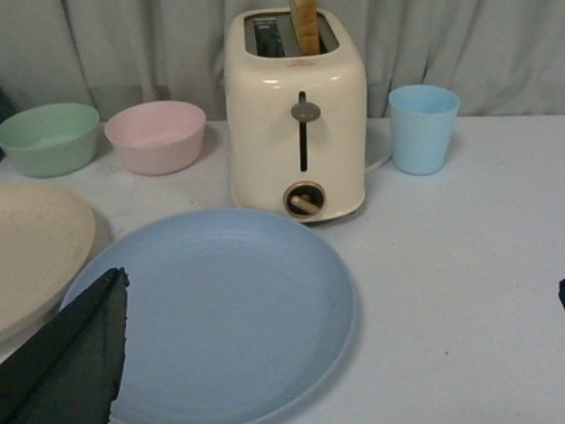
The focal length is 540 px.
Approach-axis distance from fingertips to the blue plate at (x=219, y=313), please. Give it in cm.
22.8 centimetres

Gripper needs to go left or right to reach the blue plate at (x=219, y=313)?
Left

